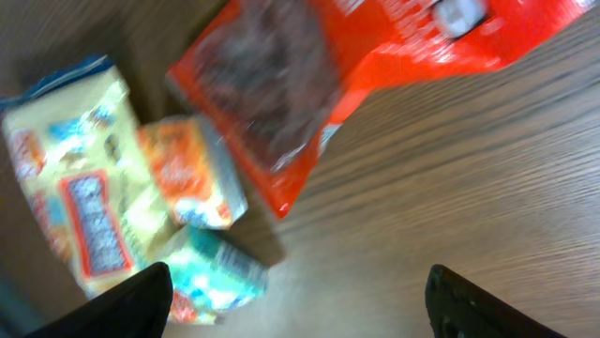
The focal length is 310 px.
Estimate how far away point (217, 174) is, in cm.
19.1
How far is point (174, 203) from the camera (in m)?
0.212
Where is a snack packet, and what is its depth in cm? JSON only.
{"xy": [186, 154], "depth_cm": 19.0}
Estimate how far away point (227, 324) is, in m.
0.298
